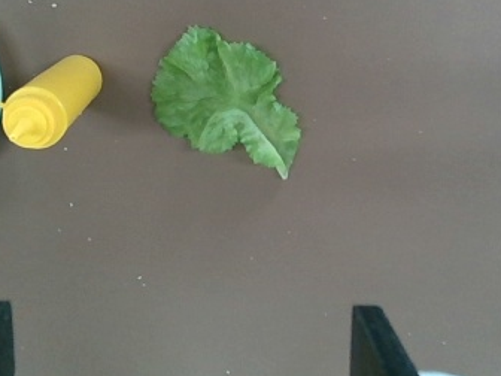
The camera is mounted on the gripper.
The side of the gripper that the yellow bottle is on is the left.
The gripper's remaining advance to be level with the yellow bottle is 0.255 m.
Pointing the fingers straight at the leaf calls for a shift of 0.003 m to the right and 0.037 m up.
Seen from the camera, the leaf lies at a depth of 0.553 m.
